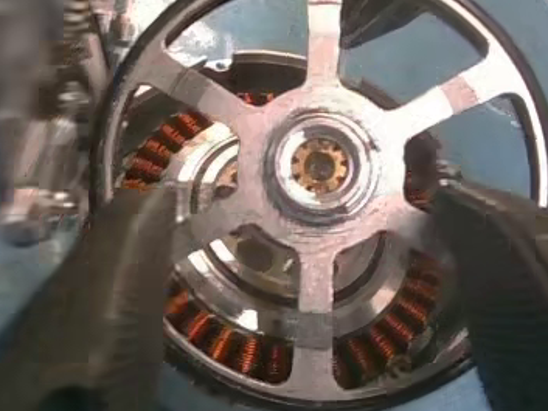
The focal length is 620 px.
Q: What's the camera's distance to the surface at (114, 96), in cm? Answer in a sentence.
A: The estimated depth of the surface at (114, 96) from the camera is 11.0 cm.
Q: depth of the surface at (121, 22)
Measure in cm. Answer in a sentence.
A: Along the camera's viewing axis, the surface at (121, 22) is 12.5 cm out.
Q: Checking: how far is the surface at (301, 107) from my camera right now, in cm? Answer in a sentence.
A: The range from the camera to the surface at (301, 107) is 10.2 cm.
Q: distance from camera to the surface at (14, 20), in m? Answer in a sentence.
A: The camera sees the surface at (14, 20) at a depth of 0.065 m.
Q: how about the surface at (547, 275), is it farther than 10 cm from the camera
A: no
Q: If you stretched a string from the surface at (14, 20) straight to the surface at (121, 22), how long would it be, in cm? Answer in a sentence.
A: The actual distance between the surface at (14, 20) and the surface at (121, 22) is close to 6.2 cm.
